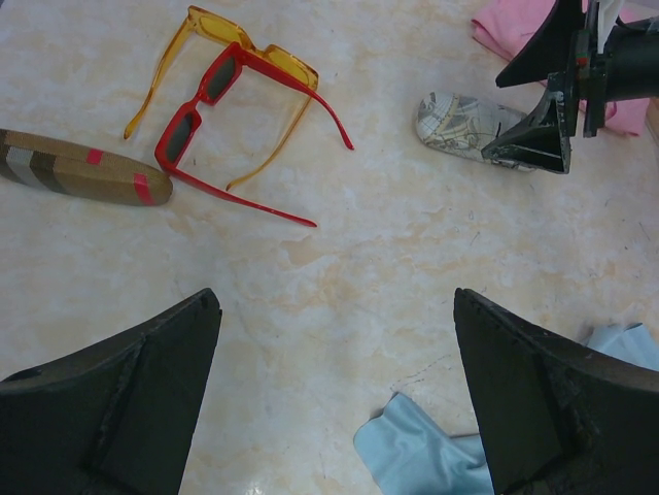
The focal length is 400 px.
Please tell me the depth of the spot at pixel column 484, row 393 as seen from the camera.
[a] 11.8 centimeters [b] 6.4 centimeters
a
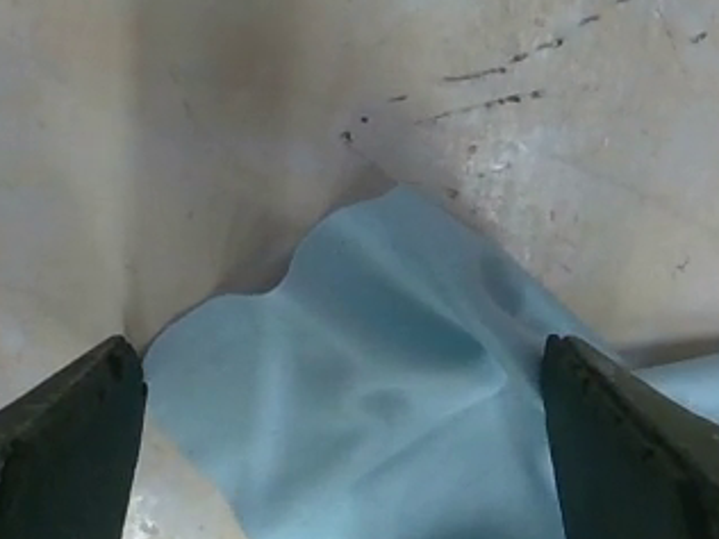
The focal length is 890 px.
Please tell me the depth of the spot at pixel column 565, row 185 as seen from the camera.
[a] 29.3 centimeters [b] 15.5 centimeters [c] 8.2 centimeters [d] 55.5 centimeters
b
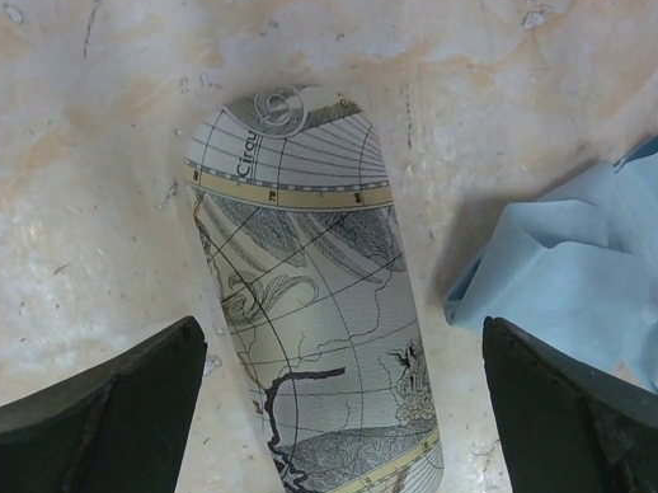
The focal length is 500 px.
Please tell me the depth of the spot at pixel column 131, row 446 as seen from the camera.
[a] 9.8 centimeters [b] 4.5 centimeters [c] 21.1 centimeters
a
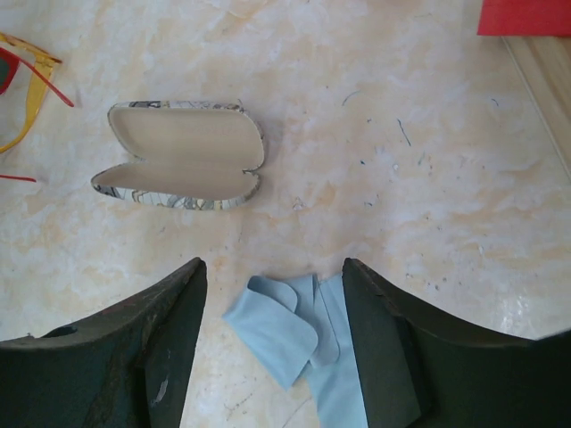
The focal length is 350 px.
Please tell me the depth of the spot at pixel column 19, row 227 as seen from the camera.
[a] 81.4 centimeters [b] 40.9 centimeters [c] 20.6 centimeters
b
